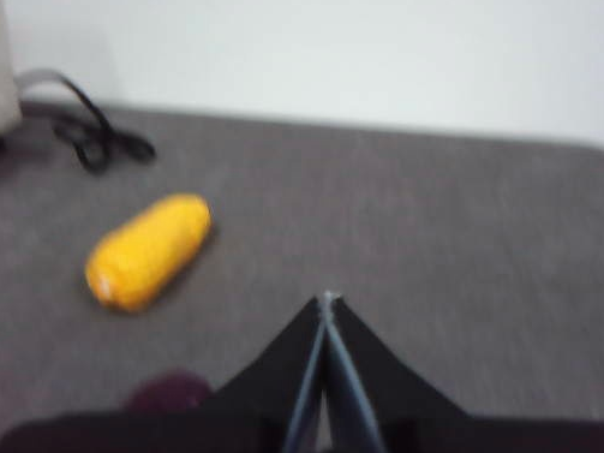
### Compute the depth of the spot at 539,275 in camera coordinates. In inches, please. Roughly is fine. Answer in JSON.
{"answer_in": 17}

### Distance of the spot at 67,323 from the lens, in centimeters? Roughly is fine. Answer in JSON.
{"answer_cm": 36}

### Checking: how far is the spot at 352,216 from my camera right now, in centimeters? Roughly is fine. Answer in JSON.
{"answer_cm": 52}

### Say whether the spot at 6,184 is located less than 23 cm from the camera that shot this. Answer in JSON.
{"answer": false}

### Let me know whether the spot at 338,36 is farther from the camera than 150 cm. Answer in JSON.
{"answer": false}

